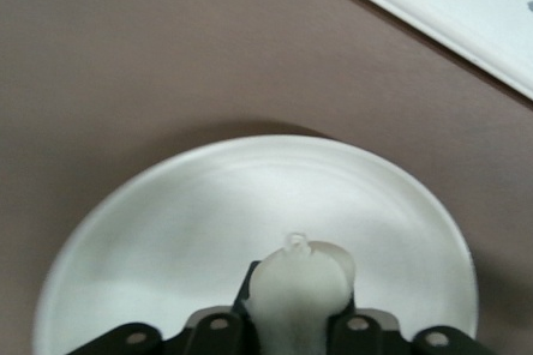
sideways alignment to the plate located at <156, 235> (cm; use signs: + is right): -7
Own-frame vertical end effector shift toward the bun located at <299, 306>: up
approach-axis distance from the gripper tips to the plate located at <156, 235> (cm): 4
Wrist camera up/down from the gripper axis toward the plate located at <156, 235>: up
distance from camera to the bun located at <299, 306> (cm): 12
